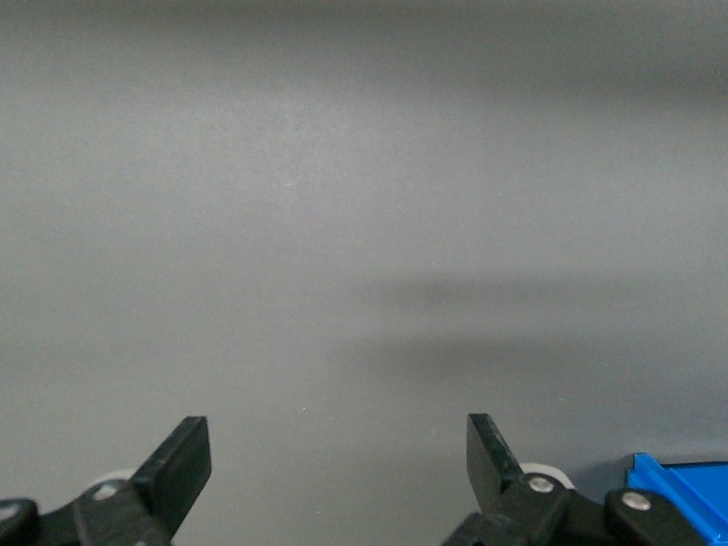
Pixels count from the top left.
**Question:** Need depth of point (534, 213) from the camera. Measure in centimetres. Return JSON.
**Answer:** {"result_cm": 49.0}

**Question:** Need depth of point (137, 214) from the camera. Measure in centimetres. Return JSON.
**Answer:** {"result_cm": 49.6}

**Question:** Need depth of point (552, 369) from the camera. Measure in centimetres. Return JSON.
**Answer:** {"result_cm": 52.1}

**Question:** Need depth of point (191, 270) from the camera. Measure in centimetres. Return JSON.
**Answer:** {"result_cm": 50.7}

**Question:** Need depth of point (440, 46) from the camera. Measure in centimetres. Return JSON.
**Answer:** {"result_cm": 46.0}

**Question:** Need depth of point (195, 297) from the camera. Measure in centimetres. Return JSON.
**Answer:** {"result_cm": 51.2}

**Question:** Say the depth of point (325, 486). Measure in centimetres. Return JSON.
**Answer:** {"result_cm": 55.2}

